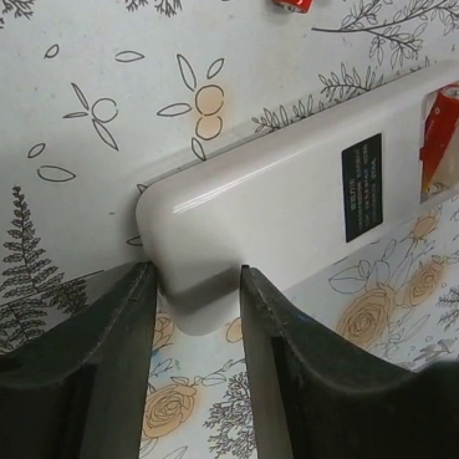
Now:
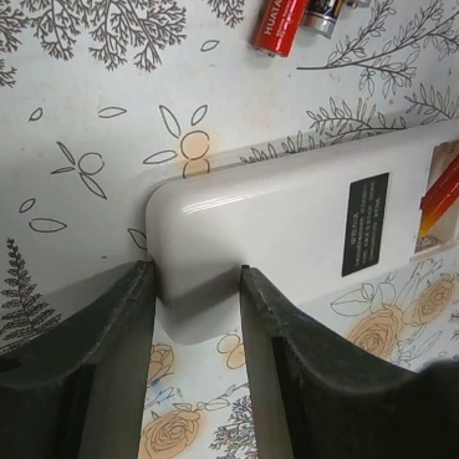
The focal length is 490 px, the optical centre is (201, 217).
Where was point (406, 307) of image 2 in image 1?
[398, 288]
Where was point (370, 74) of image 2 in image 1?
[380, 42]
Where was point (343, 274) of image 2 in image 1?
[348, 239]
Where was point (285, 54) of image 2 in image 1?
[305, 9]
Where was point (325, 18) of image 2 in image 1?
out of view
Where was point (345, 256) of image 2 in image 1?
[347, 223]
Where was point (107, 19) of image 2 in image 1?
out of view
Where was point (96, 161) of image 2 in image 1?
[110, 107]
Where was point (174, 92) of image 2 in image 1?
[192, 42]
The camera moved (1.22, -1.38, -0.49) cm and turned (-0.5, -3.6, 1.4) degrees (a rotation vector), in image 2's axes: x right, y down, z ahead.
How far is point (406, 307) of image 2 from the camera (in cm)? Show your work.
In image 1: (398, 288)
Lens distortion: small
Corrected for the turn = (398, 288) rotated by (0.5, 3.6, -1.4) degrees = (436, 280)
Shift in x = 436 - 406 = 30 px
Pixels from centre = 436 - 201 = 235 px
Depth = (focal length * move right - pixels from centre * move ahead) / shift = (490 * 1.22 - 235 * (-0.49)) / 30 = (597.8 - (-115.15)) / 30 = 712.95 / 30 = 23.8 cm
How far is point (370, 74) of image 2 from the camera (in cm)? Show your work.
In image 1: (380, 42)
Lens distortion: small
Corrected for the turn = (380, 42) rotated by (0.5, 3.6, -1.4) degrees = (412, 28)
Shift in y = 28 - 74 = -46 px
Pixels from centre = 28 - 217 = -189 px
Depth = (focal length * move down - pixels from centre * move ahead) / shift = (490 * (-1.38) - (-189) * (-0.49)) / (-46) = (-676.2 - 92.61) / (-46) = -768.81 / (-46) = 16.7 cm
